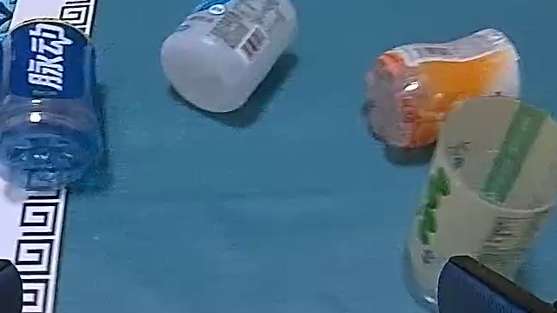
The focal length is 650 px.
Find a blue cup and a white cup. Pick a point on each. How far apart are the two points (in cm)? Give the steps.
Blue cup: pixel (48, 105), depth ≈ 33.8 cm
White cup: pixel (230, 53), depth ≈ 37.5 cm
Offset in the image plane ≈ 10.2 cm
Depth offset = 37.5 - 33.8 = 3.7 cm
Distance = √(offset in the image plane² + depth offset²) = √(10.2² + 3.7²) = 10.9 cm
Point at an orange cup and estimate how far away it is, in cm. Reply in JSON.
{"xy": [443, 79], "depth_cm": 35.2}
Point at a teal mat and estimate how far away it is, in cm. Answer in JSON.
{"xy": [243, 253], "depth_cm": 34.8}
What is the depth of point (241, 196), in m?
0.371
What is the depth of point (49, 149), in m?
0.347
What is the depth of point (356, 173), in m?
0.380
